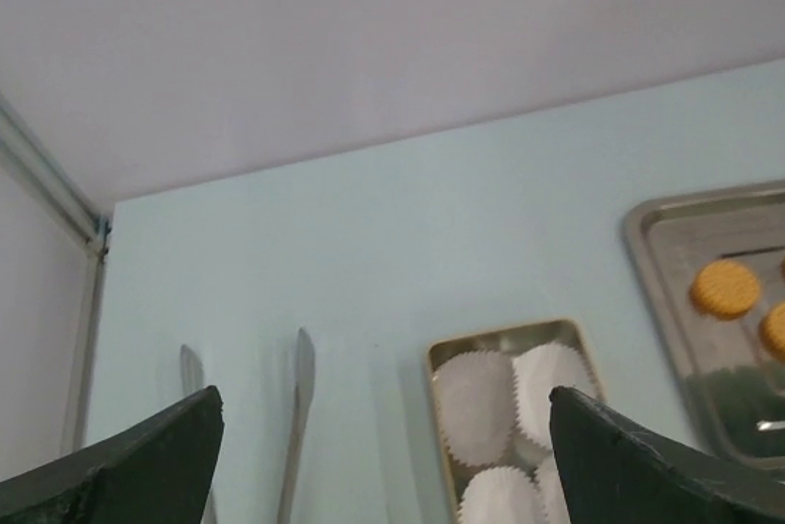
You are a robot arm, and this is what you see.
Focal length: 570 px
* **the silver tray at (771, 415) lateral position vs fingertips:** right 11.0 inches
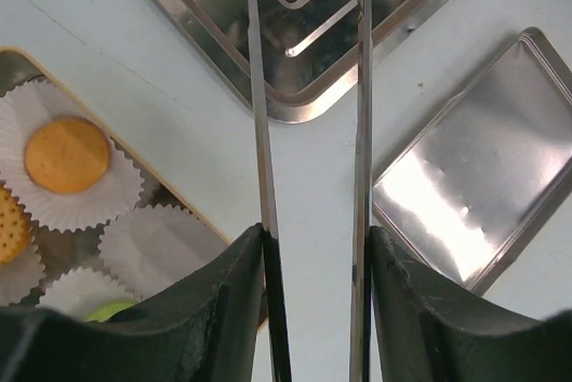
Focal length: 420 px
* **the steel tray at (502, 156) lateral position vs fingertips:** right 5.6 inches
